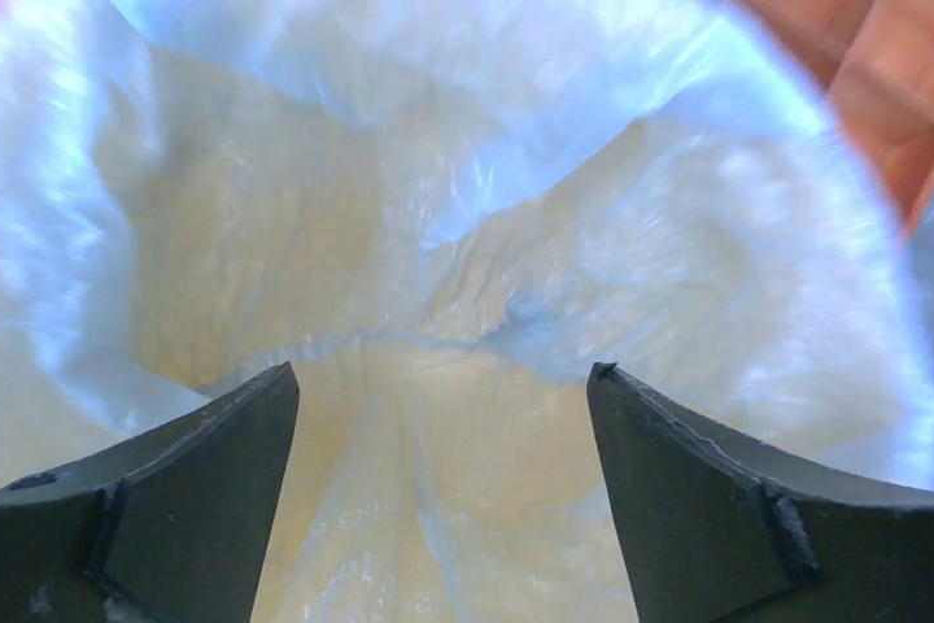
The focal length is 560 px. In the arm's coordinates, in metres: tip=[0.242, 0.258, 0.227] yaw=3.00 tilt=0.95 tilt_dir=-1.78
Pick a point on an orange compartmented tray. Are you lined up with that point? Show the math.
Orange compartmented tray: at (898, 55)
Going straight down, the gripper lands at: (412, 359)
Gap right in the picture ≈ 0.341 m
Gap up in the picture ≈ 0.214 m
Picture right, in the arm's axes = (cos(yaw), sin(yaw)) = (cos(3.00), sin(3.00)) = (-0.990, 0.141)
Picture up, in the arm's axes = (-sin(yaw), cos(yaw)) = (-0.141, -0.990)
Move = gap right · picture right + gap up · picture up = 0.341 · (-0.990, 0.141) + 0.214 · (-0.141, -0.990) = (-0.368, -0.164) m
New position = tip + move = (0.242, 0.258) + (-0.368, -0.164) = (-0.126, 0.094) m
Length of the move = √((-0.368)² + (-0.164)²) = 0.403 m
Lined up (within 0.02 m)? 0.403 ≥ 0.02, so no
